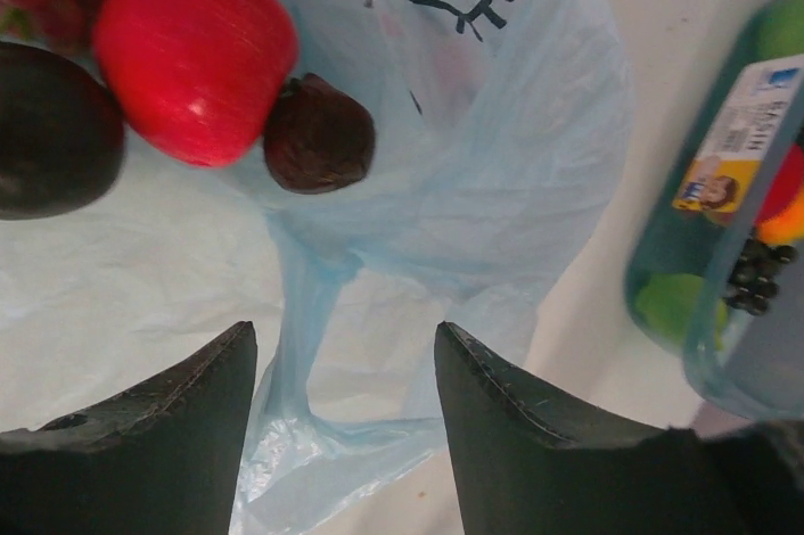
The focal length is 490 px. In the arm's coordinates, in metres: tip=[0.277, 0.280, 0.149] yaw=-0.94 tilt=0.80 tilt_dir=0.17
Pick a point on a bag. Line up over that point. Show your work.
Bag: at (25, 315)
Where the gripper would land: (247, 267)
Error right in the picture ≈ -0.106 m
Error up in the picture ≈ -0.018 m
Picture right, in the arm's axes = (cos(yaw), sin(yaw)) = (cos(-0.94), sin(-0.94)) = (0.590, -0.808)
Picture up, in the arm's axes = (-sin(yaw), cos(yaw)) = (0.808, 0.590)
Move = error right · picture right + error up · picture up = -0.106 · (0.590, -0.808) + (-0.018) · (0.808, 0.590) = (-0.077, 0.075) m
Target = tip + move = (0.277, 0.280) + (-0.077, 0.075) = (0.200, 0.355) m
Distance to move = √((-0.077)² + 0.075²) = 0.107 m
Lined up before the move (within 0.02 m)? 0.107 ≥ 0.02, so no
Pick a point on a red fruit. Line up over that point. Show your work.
Red fruit: at (196, 56)
Where the gripper would land: (247, 267)
Error right in the picture ≈ -0.032 m
Error up in the picture ≈ 0.088 m
Picture right, in the arm's axes = (cos(yaw), sin(yaw)) = (cos(-0.94), sin(-0.94)) = (0.590, -0.808)
Picture up, in the arm's axes = (-sin(yaw), cos(yaw)) = (0.808, 0.590)
Move = error right · picture right + error up · picture up = -0.032 · (0.590, -0.808) + 0.088 · (0.808, 0.590) = (0.052, 0.078) m
Target = tip + move = (0.277, 0.280) + (0.052, 0.078) = (0.329, 0.358) m
Distance to move = √(0.052² + 0.078²) = 0.094 m
Lined up before the move (within 0.02 m)? 0.094 ≥ 0.02, so no
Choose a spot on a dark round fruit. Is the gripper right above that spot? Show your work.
Dark round fruit: at (22, 122)
Where the gripper would land: (247, 267)
Error right in the picture ≈ -0.087 m
Error up in the picture ≈ 0.064 m
Picture right, in the arm's axes = (cos(yaw), sin(yaw)) = (cos(-0.94), sin(-0.94)) = (0.590, -0.808)
Picture up, in the arm's axes = (-sin(yaw), cos(yaw)) = (0.808, 0.590)
Move = error right · picture right + error up · picture up = -0.087 · (0.590, -0.808) + 0.064 · (0.808, 0.590) = (0.000, 0.108) m
Target = tip + move = (0.277, 0.280) + (0.000, 0.108) = (0.277, 0.388) m
Distance to move = √(0.000² + 0.108²) = 0.108 m
Lined up (within 0.02 m)? 0.108 ≥ 0.02, so no
